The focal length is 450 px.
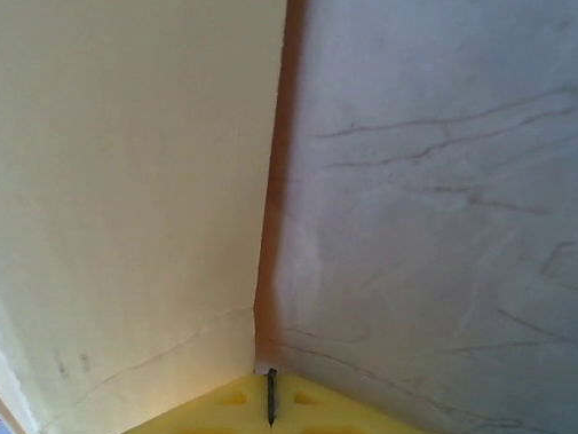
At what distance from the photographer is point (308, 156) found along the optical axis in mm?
66

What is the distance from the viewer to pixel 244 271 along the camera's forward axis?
77 mm

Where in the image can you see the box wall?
(109,159)

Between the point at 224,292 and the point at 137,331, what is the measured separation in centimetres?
1.6

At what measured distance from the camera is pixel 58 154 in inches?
1.96

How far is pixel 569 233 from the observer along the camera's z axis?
0.048m

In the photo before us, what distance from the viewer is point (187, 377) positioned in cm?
8.1

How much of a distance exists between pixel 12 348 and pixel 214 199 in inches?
1.36

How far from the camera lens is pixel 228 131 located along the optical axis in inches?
2.38

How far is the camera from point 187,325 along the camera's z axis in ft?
0.245

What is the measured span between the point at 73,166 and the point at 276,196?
1.26 inches

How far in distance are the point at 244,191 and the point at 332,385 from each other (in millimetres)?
44

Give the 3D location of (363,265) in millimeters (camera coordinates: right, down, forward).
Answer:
(11, 7, 68)

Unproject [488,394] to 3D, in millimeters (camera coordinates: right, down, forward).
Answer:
(28, 25, 63)

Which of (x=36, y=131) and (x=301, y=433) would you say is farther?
(x=301, y=433)

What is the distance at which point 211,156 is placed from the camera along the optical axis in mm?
61

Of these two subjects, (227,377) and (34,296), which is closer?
(34,296)
